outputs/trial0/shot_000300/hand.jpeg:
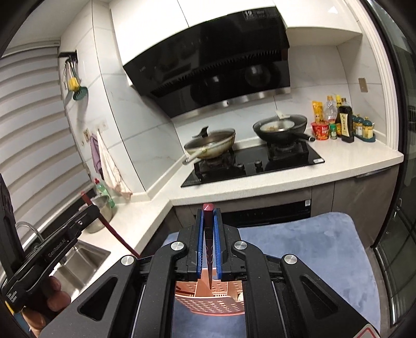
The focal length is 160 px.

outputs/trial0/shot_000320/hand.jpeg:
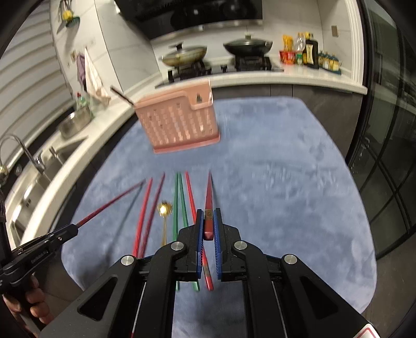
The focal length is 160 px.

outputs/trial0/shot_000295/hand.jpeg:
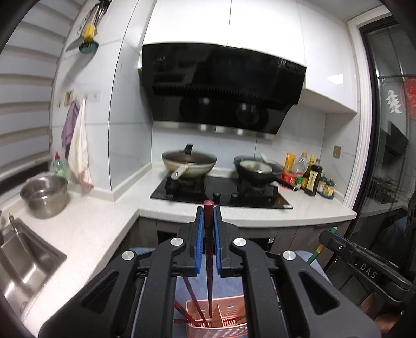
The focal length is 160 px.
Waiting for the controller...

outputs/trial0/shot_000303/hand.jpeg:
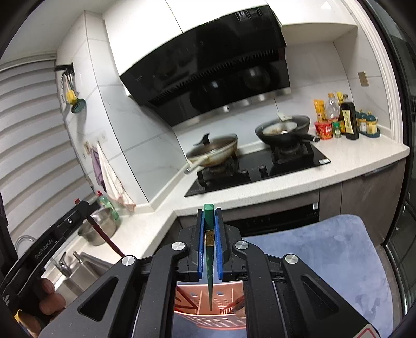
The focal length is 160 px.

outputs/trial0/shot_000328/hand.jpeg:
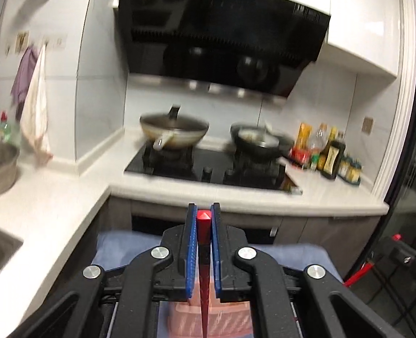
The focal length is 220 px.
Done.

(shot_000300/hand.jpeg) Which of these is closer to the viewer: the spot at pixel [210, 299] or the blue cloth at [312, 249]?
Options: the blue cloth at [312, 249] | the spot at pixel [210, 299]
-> the spot at pixel [210, 299]
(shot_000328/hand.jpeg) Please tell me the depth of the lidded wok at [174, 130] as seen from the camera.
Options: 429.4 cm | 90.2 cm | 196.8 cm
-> 90.2 cm
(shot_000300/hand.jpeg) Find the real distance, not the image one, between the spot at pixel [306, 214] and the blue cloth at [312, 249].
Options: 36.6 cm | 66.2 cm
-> 36.6 cm
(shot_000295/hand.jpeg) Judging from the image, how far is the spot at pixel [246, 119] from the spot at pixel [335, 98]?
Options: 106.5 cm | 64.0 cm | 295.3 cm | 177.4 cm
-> 64.0 cm
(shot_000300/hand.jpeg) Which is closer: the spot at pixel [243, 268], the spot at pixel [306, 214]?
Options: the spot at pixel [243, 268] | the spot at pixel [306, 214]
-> the spot at pixel [243, 268]
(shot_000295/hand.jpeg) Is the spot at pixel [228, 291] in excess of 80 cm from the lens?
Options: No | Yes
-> No
